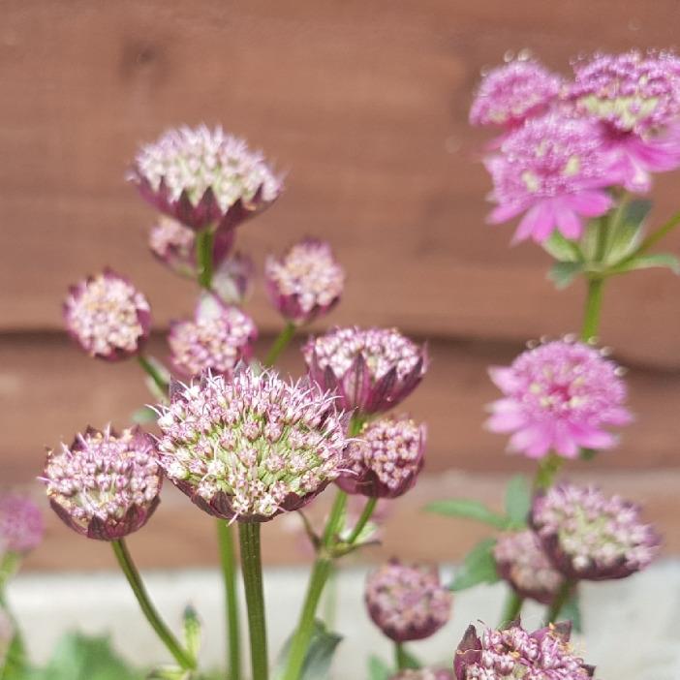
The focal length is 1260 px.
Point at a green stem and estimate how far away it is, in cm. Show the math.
Location: (150, 607)
Edges: (112, 541), (187, 669)
Size in pixels = √((187 - 112)² + (669 - 541)²) = 148 px
Physical size ≈ 2.1 cm
Depth = focal length × physical size / size in pixels = 1260 × 2.1 / 148 = 17.9 cm
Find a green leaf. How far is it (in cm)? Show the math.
Location: (468, 511)
Edges: (428, 504), (507, 520)
Size in pixels = √((507 - 428)² + (520 - 504)²) = 81 px
Physical size ≈ 1.5 cm
Depth = focal length × physical size / size in pixels = 1260 × 1.5 / 81 = 23.3 cm
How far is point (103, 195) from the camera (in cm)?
27.8
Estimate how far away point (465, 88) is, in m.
0.273
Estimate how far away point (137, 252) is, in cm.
28.8
